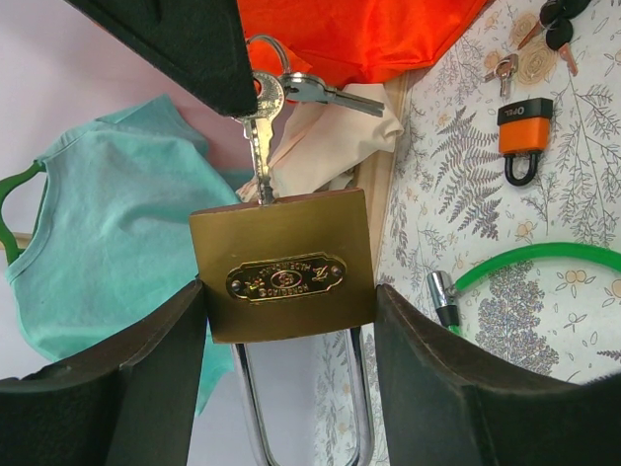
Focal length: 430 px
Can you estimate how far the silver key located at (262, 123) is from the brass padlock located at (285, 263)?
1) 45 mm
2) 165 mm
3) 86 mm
1) 45 mm
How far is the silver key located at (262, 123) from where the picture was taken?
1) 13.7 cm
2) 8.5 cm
1) 13.7 cm
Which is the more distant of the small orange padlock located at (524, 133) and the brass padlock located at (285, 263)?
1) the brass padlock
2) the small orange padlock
2) the small orange padlock
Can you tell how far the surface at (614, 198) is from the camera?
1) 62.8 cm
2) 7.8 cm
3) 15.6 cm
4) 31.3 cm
4) 31.3 cm
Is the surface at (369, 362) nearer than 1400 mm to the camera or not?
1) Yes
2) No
1) Yes
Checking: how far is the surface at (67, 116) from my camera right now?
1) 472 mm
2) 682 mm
2) 682 mm
